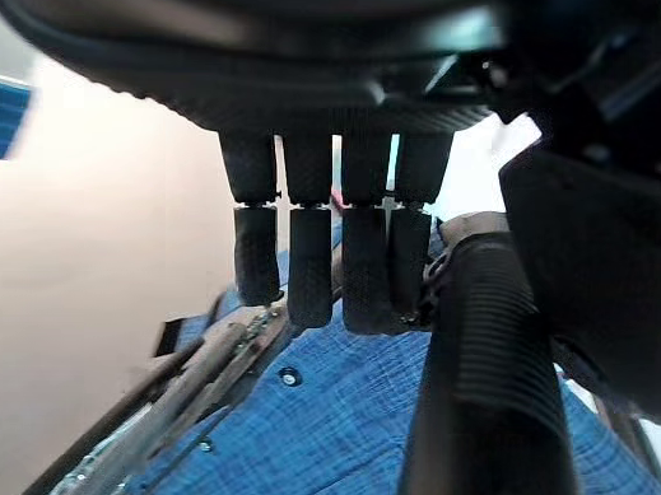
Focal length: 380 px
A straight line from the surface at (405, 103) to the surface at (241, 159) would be 2.6in long.
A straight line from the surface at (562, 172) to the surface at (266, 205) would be 3.7in long.
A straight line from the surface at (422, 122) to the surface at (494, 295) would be 1.5in long.
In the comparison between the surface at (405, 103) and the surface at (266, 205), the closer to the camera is the surface at (405, 103).
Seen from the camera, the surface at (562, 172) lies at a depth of 2.1in.
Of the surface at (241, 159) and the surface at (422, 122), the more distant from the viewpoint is the surface at (241, 159).
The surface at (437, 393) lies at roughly 2.4in from the camera.
